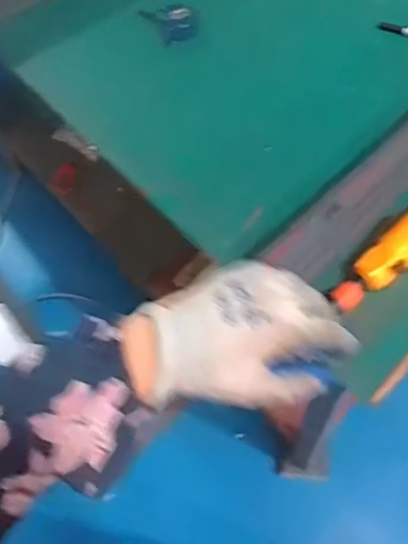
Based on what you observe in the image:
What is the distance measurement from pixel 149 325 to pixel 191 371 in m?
0.041

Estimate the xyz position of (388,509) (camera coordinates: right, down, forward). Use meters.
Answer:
(0.436, 0.530, 1.419)

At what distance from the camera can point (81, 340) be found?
1.262 feet

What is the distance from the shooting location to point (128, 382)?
0.377 metres

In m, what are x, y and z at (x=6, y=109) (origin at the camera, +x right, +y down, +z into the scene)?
(-0.592, -0.496, 1.627)

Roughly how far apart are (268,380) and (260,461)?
1309mm

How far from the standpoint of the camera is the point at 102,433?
377 millimetres

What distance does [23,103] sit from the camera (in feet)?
5.183

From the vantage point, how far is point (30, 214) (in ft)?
5.984

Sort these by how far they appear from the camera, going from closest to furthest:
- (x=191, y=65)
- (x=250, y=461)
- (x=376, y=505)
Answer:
(x=191, y=65), (x=376, y=505), (x=250, y=461)

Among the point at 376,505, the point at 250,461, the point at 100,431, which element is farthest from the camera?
the point at 250,461

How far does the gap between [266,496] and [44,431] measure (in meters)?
1.341

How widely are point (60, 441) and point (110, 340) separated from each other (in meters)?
0.065

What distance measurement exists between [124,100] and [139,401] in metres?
0.601

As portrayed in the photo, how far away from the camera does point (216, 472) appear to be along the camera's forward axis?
164.1cm

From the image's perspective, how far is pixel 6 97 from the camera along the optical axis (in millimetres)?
1597

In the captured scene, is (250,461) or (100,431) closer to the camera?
(100,431)

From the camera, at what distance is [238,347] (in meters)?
0.376

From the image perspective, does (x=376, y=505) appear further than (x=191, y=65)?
Yes

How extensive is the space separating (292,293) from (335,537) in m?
1.258

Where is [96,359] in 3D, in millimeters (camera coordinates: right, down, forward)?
(-67, 51, 380)

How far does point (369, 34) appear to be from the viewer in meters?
0.844

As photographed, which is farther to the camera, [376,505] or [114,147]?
[376,505]
